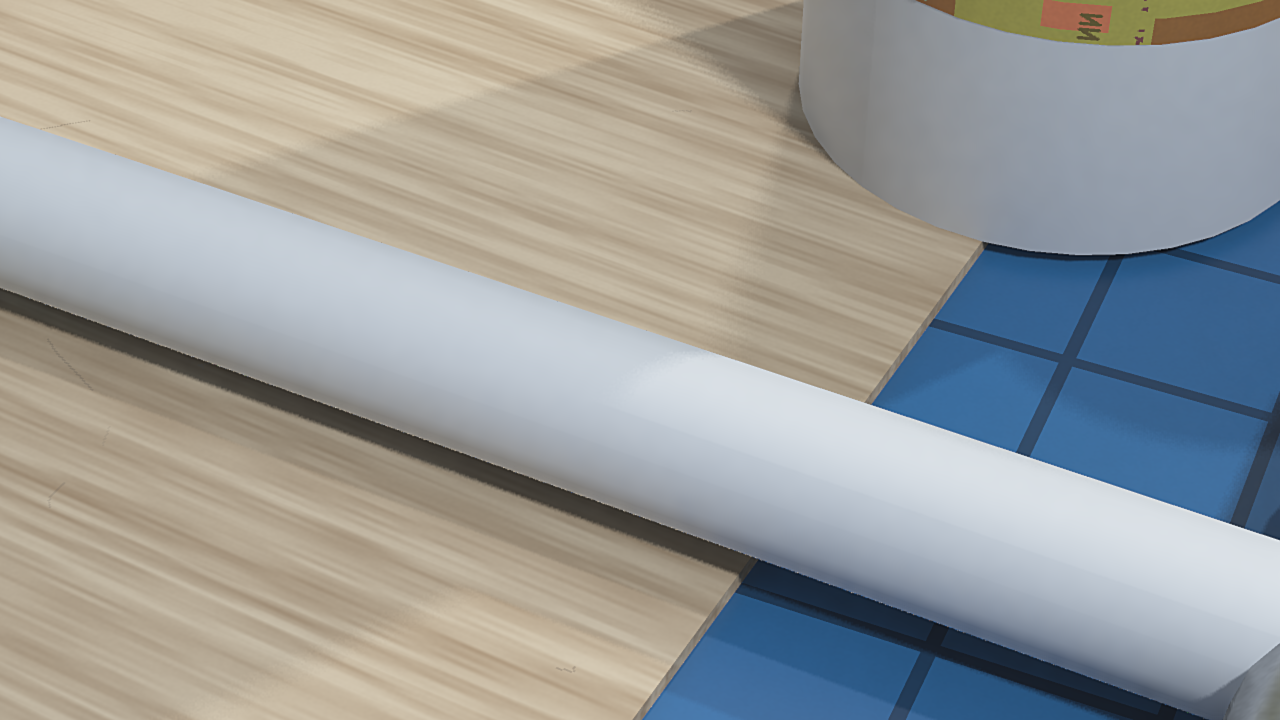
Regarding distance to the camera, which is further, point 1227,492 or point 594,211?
point 594,211

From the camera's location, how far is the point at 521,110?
0.445 m

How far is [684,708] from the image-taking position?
349mm

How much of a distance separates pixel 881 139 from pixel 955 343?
0.037 metres

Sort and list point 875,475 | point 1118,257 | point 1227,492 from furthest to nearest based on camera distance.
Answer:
point 1118,257
point 1227,492
point 875,475

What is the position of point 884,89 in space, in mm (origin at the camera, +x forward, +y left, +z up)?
(414, -38, 42)

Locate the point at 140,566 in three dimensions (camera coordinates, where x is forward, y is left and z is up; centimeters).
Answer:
(36.4, 6.9, -2.8)

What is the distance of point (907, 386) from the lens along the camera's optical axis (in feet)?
1.304

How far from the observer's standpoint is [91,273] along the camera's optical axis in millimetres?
384

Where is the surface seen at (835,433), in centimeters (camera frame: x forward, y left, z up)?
(34.8, -2.6, -1.0)

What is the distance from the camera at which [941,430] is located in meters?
0.352

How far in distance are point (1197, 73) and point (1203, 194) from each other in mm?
25

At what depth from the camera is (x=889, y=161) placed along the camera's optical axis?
421 millimetres

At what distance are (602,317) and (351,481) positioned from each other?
44 millimetres

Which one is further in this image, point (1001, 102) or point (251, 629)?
point (1001, 102)

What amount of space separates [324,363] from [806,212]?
9.2cm

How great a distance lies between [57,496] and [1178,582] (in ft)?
0.513

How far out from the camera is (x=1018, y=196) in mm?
412

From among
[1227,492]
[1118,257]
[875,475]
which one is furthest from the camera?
[1118,257]

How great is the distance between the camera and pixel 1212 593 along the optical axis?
32.9cm

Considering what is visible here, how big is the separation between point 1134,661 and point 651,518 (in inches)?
2.71

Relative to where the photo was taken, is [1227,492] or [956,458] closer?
[956,458]

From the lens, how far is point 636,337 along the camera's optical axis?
36.3 centimetres
